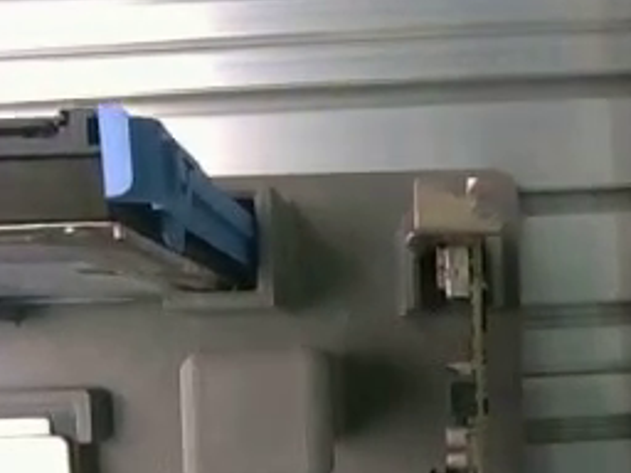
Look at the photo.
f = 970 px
From where the camera stands, is pixel (230, 417) or pixel (508, 370) closer?
=> Going with pixel (230, 417).
How much distance lies between pixel (134, 454) and pixel (89, 104), point to point? (Unit: centimetres)
=> It comes to 12.3 centimeters.
How far is pixel (508, 370) away from pixel (89, 188)? (Unit: centimetres)
=> I get 18.1 centimeters.
Camera-to-pixel (474, 439) range? (Unit: centimetres)
=> The camera is 24.8 centimeters from pixel (474, 439).
how far is it pixel (230, 417) to pixel (311, 200)
(Unit: centimetres)
=> Looks like 15.6 centimeters.
30 centimeters — is pixel (89, 188) closer than that to the camera?
=> yes
